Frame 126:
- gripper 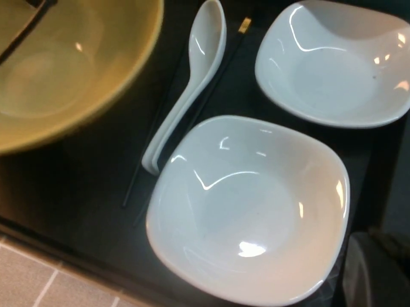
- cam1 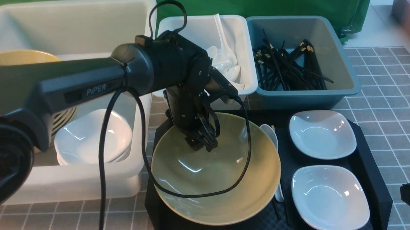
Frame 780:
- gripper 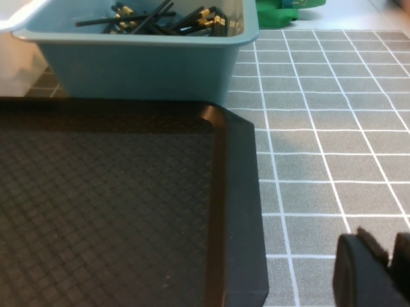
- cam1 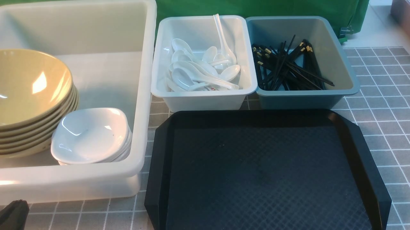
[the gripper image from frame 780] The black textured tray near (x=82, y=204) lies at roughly 33 cm from the camera.
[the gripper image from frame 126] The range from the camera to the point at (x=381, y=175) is 28 cm.
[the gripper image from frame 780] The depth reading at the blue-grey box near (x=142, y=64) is 40 cm.
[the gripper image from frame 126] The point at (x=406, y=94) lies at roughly 30 cm from the camera.
